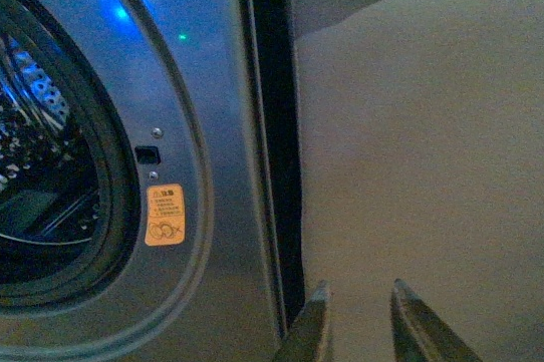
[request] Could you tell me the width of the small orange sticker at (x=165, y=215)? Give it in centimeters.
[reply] 3.5 cm
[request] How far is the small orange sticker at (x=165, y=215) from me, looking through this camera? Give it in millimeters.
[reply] 346 mm
